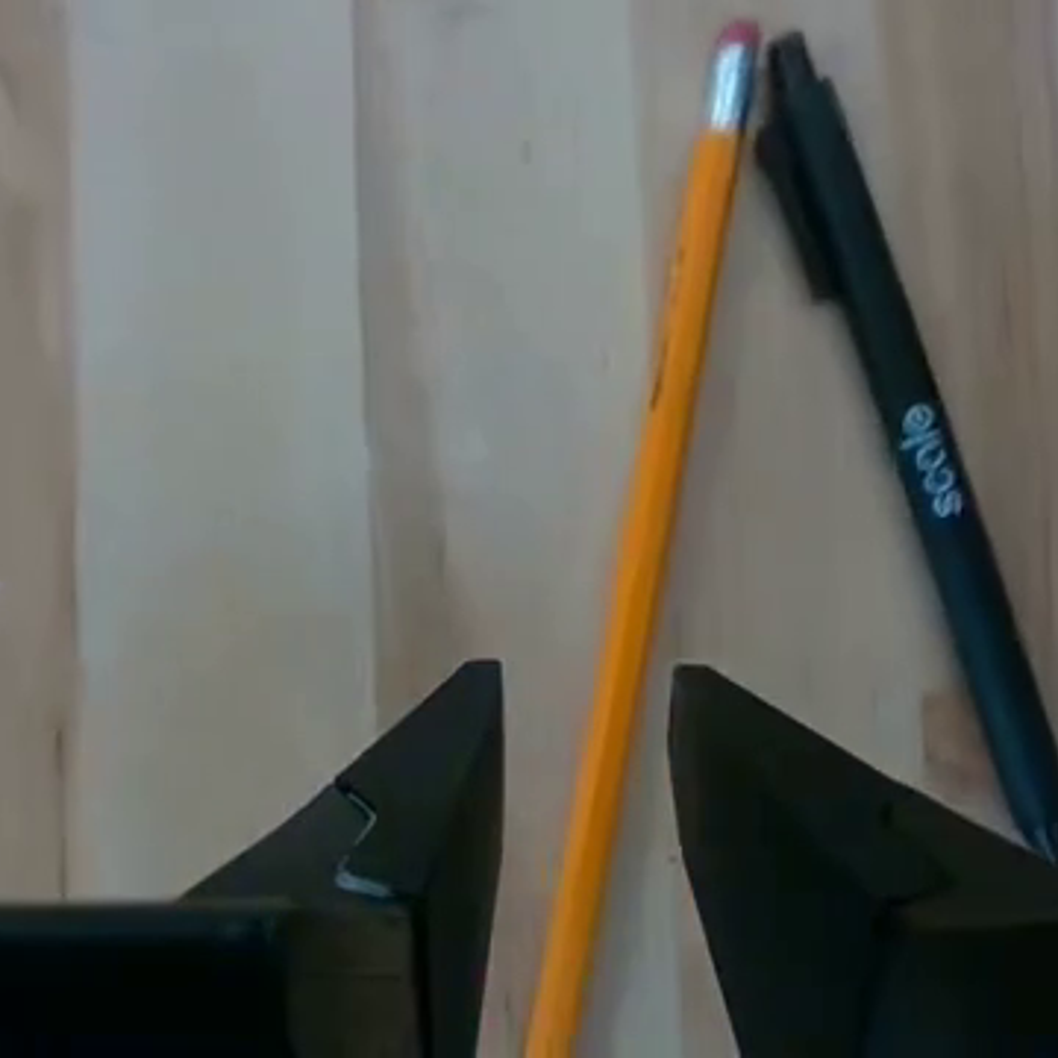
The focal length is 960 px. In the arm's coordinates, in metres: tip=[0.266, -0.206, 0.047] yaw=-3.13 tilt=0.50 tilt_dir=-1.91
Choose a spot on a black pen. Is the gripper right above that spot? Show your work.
Black pen: pixel (803, 145)
Where the gripper would land: (521, 690)
Offset right in the image ≈ 0.045 m
Offset up in the image ≈ 0.086 m
Image right, in the arm's axes = (cos(yaw), sin(yaw)) = (cos(-3.13), sin(-3.13)) = (-1.000, -0.012)
Image up, in the arm's axes = (-sin(yaw), cos(yaw)) = (0.012, -1.000)
Move = offset right × image right + offset up × image up = 0.045 × (-1.000, -0.012) + 0.086 × (0.012, -1.000) = (-0.044, -0.087) m
Goal = tip + move = (0.266, -0.206) + (-0.044, -0.087) = (0.222, -0.293) m
Length of the move = √((-0.044)² + (-0.087)²) = 0.097 m
Lined up (within 0.02 m)? 0.097 ≥ 0.02, so no
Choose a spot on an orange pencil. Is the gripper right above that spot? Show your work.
Orange pencil: pixel (733, 72)
Where the gripper would land: (521, 690)
Offset right in the image ≈ 0.033 m
Offset up in the image ≈ 0.100 m
Image right, in the arm's axes = (cos(yaw), sin(yaw)) = (cos(-3.13), sin(-3.13)) = (-1.000, -0.012)
Image up, in the arm's axes = (-sin(yaw), cos(yaw)) = (0.012, -1.000)
Move = offset right × image right + offset up × image up = 0.033 × (-1.000, -0.012) + 0.100 × (0.012, -1.000) = (-0.032, -0.100) m
Goal = tip + move = (0.266, -0.206) + (-0.032, -0.100) = (0.234, -0.306) m
Length of the move = √((-0.032)² + (-0.100)²) = 0.105 m
Lined up (within 0.02 m)? 0.105 ≥ 0.02, so no
